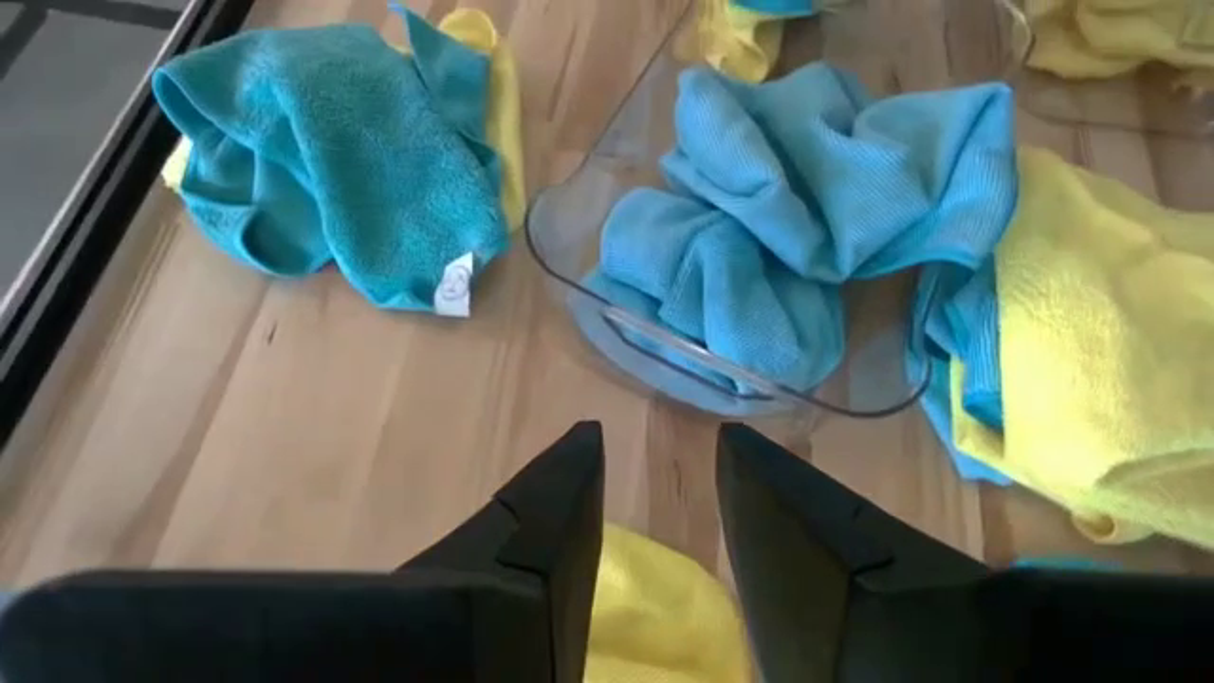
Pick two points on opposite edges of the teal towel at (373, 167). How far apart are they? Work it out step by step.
Physical span ≈ 17.2 cm
Edges: (181, 188), (494, 154)
Span in pixels = √((494 − 181)² + (188 − 154)²) = 315 px
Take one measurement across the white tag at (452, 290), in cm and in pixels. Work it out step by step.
Physical span ≈ 3.1 cm
Edges: (450, 316), (455, 259)
Span in pixels = √((455 − 450)² + (316 − 259)²) = 57 px
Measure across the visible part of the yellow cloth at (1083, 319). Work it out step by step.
Physical span ≈ 18.3 cm
Edges: (1083, 169), (1083, 530)
Span in pixels = 530 − 169 = 361 px
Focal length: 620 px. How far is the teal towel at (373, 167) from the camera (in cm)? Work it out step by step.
Distance from the camera = focal length × physical span / span in pixels = 620 × 17.2 / 315 = 33.9 cm
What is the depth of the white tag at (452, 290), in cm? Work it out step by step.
Distance from the camera = focal length × physical span / span in pixels = 620 × 3.1 / 57 = 33.7 cm
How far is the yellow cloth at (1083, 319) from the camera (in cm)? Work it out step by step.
Distance from the camera = focal length × physical span / span in pixels = 620 × 18.3 / 361 = 31.4 cm
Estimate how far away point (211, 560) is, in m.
0.29
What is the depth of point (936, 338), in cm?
32.8
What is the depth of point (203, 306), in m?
0.34
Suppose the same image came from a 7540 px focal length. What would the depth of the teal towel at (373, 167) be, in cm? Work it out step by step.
Distance from the camera = focal length × physical span / span in pixels = 7540 × 17.2 / 315 = 411.7 cm
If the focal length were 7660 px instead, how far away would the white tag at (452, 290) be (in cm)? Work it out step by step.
Distance from the camera = focal length × physical span / span in pixels = 7660 × 3.1 / 57 = 416.6 cm
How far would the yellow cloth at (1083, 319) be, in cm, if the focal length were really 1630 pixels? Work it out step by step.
Distance from the camera = focal length × physical span / span in pixels = 1630 × 18.3 / 361 = 82.6 cm
